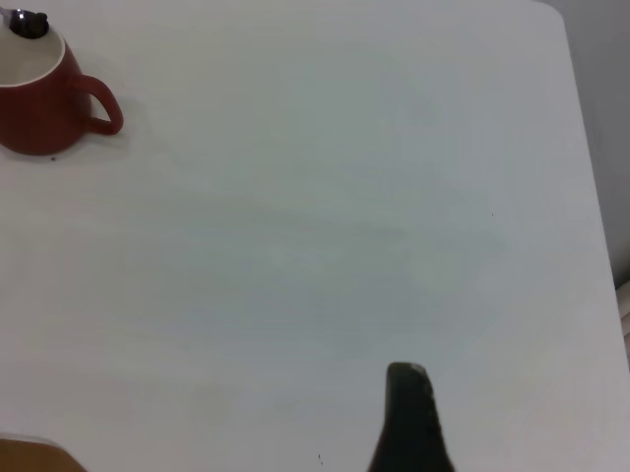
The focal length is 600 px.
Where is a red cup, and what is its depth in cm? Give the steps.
Pixel: (46, 117)
Edges: (62, 36), (62, 149)
Apparent span = 149 − 36 = 113 px
Real span ≈ 10.4 cm
Distance from the camera = focal length × real span / apparent span = 600 × 10.4 / 113 = 55.2 cm
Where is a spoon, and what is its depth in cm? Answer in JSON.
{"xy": [30, 25], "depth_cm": 48.7}
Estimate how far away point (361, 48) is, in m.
0.66
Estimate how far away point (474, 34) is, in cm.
68.6
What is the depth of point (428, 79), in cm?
64.6
